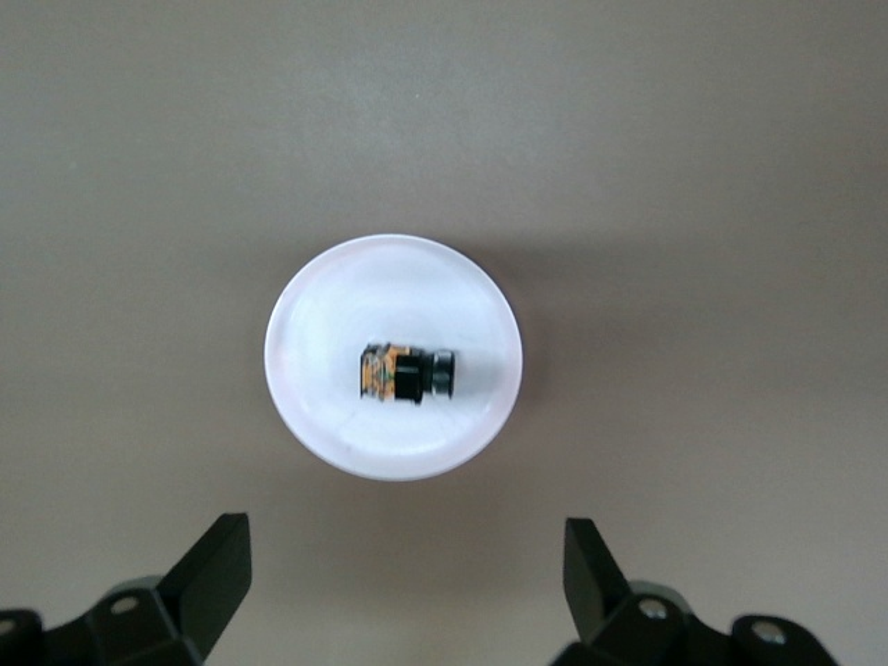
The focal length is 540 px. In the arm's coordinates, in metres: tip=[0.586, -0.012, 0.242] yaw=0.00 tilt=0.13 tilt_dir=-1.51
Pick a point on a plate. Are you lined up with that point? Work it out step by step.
Plate: pixel (378, 290)
Where the gripper would land: (426, 337)
Error right in the image ≈ -0.035 m
Error up in the image ≈ 0.035 m
Image right, in the arm's axes = (cos(yaw), sin(yaw)) = (cos(0.00), sin(0.00)) = (1.000, 0.000)
Image up, in the arm's axes = (-sin(yaw), cos(yaw)) = (0.000, 1.000)
Move = error right * image right + error up * image up = -0.035 * (1.000, 0.000) + 0.035 * (0.000, 1.000) = (-0.035, 0.035) m
New position = tip + move = (0.586, -0.012) + (-0.035, 0.035) = (0.551, 0.023) m
Length of the move = sqrt((-0.035)^2 + 0.035^2) = 0.049 m
Lined up (within 0.02 m)? 0.049 >= 0.02, so no
